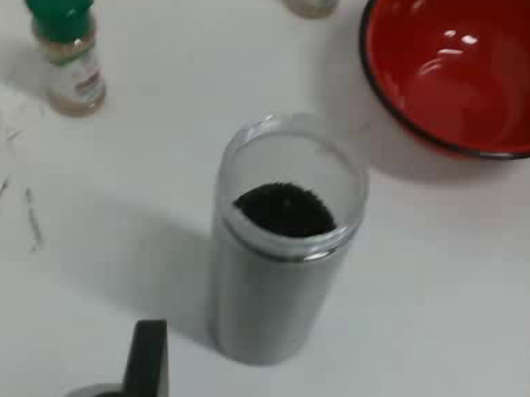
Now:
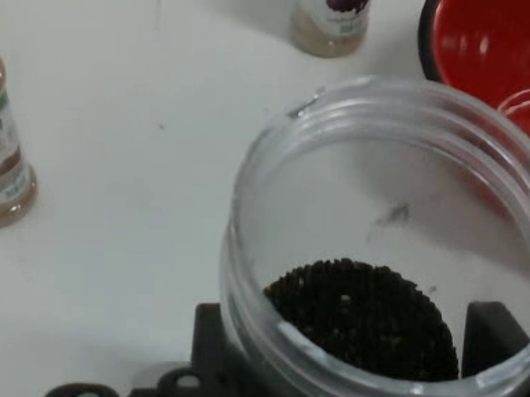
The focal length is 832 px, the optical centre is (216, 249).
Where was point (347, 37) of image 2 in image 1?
[322, 8]
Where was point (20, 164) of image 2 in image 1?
[98, 79]
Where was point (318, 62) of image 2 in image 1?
[303, 22]
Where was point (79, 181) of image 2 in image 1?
[132, 91]
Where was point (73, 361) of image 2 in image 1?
[121, 206]
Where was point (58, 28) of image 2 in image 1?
out of view
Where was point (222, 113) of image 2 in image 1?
[231, 53]
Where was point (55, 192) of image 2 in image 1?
[116, 97]
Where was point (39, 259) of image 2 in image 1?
[104, 141]
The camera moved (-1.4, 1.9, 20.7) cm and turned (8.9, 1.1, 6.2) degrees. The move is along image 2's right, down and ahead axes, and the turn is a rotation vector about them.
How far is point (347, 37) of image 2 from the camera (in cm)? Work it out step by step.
Match in image 1: (322, 8)
Lens distortion: small
Corrected for the turn = (322, 8) rotated by (-8.9, -1.1, -6.2) degrees = (284, 134)
Disparity in y = 134 - 37 = 97 px
Pixels from centre = 134 - 249 = -115 px
Depth = (focal length * move down - pixels from centre * move ahead) / disparity = (832 * 1.9 - (-115) * 20.7) / 97 = (1580.8 - (-2380.5)) / 97 = 3961.3 / 97 = 40.8 cm
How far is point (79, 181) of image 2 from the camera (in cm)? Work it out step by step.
Match in image 1: (132, 91)
Lens distortion: small
Corrected for the turn = (132, 91) rotated by (-8.9, -1.1, -6.2) degrees = (108, 232)
Disparity in y = 232 - 181 = 51 px
Pixels from centre = 232 - 249 = -17 px
Depth = (focal length * move down - pixels from centre * move ahead) / disparity = (832 * 1.9 - (-17) * 20.7) / 51 = (1580.8 - (-351.9)) / 51 = 1932.7 / 51 = 37.9 cm
